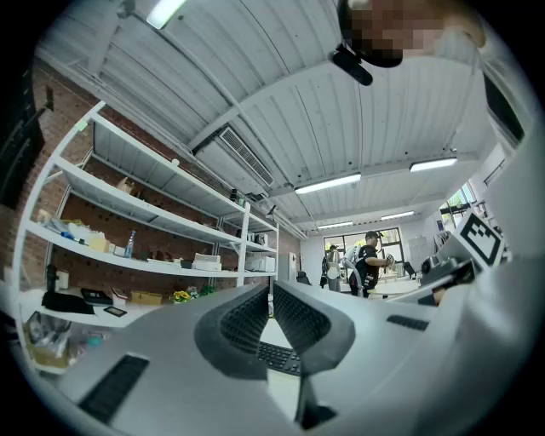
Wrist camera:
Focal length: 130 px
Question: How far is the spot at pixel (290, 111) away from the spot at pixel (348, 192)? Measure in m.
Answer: About 2.65 m.

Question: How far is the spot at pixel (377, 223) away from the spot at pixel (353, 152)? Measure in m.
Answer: About 4.54 m.

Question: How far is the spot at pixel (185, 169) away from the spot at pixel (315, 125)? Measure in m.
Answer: About 2.08 m.

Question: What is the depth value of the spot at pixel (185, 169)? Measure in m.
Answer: About 1.68 m.

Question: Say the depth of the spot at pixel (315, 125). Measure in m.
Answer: About 1.62 m.

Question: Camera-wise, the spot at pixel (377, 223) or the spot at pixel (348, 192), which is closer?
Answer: The spot at pixel (348, 192).

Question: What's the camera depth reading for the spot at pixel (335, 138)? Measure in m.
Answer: About 1.78 m.

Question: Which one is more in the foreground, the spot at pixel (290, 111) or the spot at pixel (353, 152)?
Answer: The spot at pixel (290, 111).

